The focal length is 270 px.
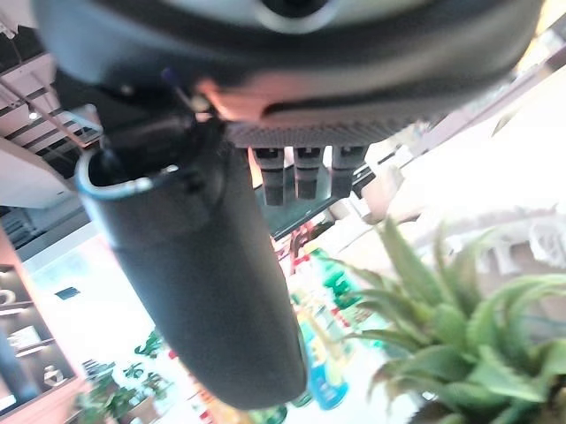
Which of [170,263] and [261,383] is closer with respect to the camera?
[170,263]

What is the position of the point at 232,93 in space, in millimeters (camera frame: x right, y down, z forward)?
(-9, -23, 48)

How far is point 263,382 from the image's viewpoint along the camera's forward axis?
84 mm

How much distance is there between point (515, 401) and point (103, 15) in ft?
0.837

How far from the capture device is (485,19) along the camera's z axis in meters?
0.042

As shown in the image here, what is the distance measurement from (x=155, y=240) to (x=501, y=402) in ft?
0.746

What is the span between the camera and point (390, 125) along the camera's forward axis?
2.39 inches

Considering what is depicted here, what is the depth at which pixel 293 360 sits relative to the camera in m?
0.088

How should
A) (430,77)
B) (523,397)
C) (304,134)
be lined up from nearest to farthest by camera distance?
(430,77) < (304,134) < (523,397)

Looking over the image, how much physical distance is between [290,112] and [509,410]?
0.738 feet

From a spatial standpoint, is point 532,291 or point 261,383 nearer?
point 261,383

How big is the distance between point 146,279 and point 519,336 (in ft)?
0.742

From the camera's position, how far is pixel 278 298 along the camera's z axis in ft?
0.255

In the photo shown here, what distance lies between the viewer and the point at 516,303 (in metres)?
0.176

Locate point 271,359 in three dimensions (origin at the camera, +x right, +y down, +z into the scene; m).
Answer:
(-0.002, 0.043, 0.081)

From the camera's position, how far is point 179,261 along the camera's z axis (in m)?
0.061

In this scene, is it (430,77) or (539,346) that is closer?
(430,77)

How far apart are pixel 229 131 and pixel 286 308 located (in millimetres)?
55

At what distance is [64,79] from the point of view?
49mm

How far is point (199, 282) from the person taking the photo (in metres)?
0.064

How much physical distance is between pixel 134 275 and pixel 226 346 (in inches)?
1.29

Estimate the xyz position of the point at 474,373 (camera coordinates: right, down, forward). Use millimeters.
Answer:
(132, 103, 177)

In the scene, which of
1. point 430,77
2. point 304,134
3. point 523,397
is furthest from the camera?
point 523,397
